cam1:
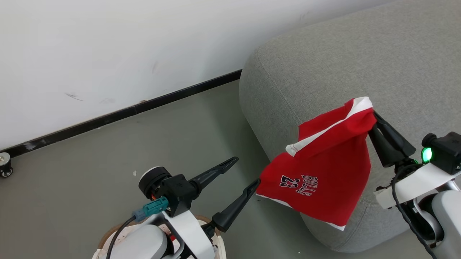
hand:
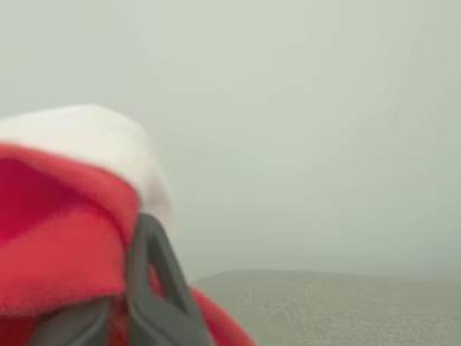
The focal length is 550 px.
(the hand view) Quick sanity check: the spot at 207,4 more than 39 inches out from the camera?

no

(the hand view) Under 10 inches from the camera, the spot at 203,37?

no

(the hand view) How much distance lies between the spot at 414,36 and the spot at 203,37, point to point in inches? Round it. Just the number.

9

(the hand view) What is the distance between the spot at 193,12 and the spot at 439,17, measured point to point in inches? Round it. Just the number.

11

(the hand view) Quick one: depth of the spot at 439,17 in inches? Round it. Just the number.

28

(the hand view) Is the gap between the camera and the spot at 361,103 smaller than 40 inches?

yes

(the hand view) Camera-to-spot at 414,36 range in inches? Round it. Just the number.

28

